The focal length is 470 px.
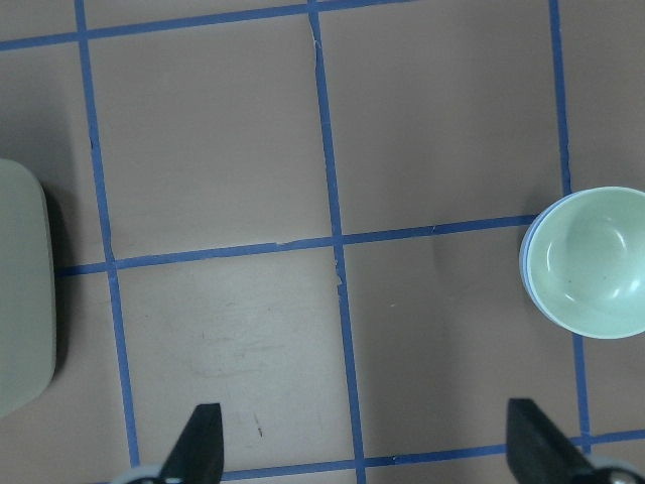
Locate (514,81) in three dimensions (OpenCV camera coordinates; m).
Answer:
(0.194, -0.165, 0.481)

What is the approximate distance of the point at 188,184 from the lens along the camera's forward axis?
0.49 metres

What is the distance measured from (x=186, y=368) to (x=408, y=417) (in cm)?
24.3

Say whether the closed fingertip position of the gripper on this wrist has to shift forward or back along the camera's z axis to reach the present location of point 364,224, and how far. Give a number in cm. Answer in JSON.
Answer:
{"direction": "forward", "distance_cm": 32.9}

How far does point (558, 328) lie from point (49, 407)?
0.55 meters

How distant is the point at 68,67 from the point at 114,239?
0.613ft

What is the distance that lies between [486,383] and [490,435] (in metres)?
0.06

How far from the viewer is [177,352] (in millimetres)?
498

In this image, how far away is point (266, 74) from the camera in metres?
0.48

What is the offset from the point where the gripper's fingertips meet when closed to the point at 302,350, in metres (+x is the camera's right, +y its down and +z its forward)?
(-0.037, 0.058, 0.335)

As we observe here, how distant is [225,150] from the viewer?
48.9cm

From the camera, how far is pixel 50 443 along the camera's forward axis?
1.656 feet

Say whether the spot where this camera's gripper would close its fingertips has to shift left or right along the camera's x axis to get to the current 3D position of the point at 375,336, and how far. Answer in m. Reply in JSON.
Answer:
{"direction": "right", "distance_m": 0.040}

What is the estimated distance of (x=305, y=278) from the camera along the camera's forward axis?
49.3 centimetres

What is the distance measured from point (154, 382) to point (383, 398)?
24.6 cm

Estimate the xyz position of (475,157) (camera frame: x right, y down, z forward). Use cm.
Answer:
(15.4, -8.7, 48.5)

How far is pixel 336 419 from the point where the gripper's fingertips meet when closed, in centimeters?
36.3

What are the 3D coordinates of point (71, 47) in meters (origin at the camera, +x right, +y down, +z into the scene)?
(-0.268, -0.203, 0.487)

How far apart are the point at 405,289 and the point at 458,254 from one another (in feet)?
0.22

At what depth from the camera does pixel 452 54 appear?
481 mm

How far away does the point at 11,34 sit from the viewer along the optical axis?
48.7 cm

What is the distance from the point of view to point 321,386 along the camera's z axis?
0.50 metres
